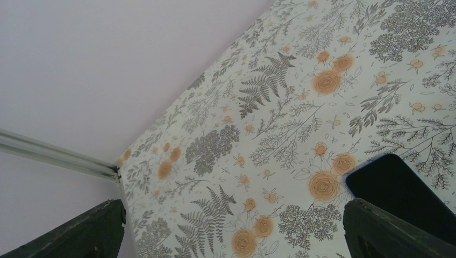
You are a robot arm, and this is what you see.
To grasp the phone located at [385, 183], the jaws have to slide right.
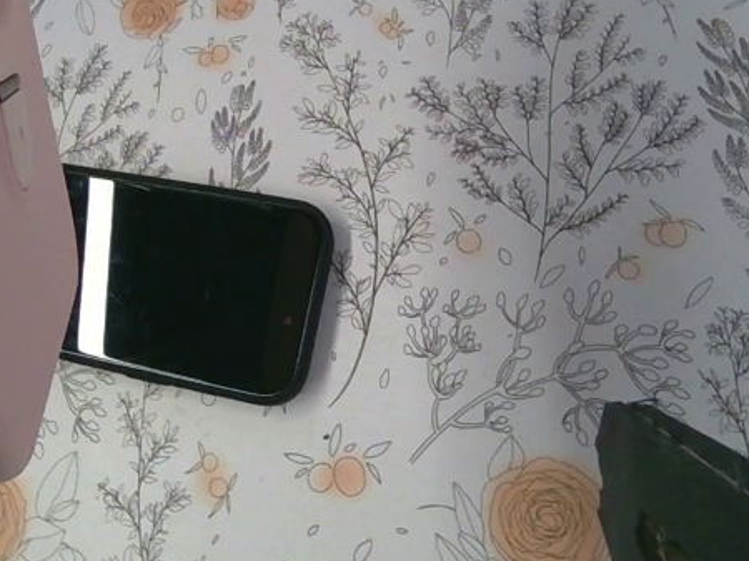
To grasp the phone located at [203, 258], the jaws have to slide left.
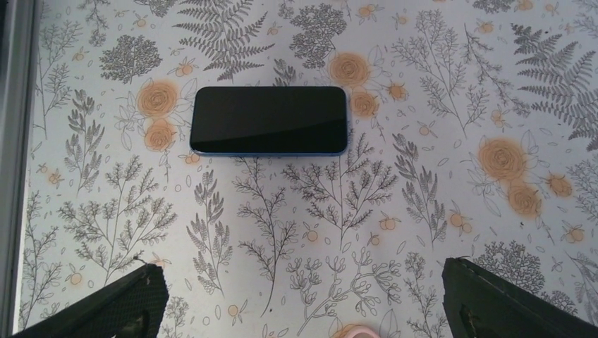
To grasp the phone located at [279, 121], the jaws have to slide left.
